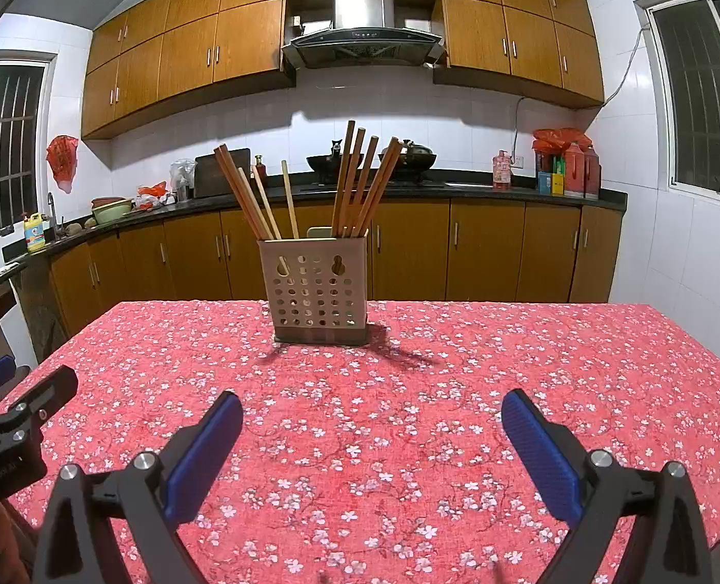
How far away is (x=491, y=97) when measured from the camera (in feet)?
5.621

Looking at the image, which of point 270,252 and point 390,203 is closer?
point 270,252

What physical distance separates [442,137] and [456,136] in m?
0.097

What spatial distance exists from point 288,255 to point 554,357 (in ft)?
1.219

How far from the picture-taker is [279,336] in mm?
429

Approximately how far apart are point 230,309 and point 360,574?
47.8cm

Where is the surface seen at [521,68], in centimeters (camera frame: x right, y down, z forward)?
(92.5, -133.8, 132.3)

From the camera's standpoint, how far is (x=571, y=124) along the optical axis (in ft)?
5.655

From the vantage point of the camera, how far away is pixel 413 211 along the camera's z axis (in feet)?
4.800

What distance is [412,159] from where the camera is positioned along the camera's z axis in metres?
1.560

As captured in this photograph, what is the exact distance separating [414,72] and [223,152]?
6.438ft

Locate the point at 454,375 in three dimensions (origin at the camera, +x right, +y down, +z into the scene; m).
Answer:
(0.109, 0.096, 0.343)

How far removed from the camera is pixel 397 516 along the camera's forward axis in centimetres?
18.5

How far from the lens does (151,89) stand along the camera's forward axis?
1.353 m

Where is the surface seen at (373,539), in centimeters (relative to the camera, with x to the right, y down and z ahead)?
(0.7, 17.0, 16.7)

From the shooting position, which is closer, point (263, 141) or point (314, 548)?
point (314, 548)

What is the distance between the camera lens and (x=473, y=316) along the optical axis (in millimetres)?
485

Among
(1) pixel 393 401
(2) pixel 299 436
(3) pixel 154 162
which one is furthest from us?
(3) pixel 154 162

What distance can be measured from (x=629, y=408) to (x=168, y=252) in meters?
1.925

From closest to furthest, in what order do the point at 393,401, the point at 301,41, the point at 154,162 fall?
1. the point at 393,401
2. the point at 301,41
3. the point at 154,162

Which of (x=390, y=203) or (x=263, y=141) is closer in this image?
(x=390, y=203)

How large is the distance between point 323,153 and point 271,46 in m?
0.798

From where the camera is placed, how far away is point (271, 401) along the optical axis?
310mm
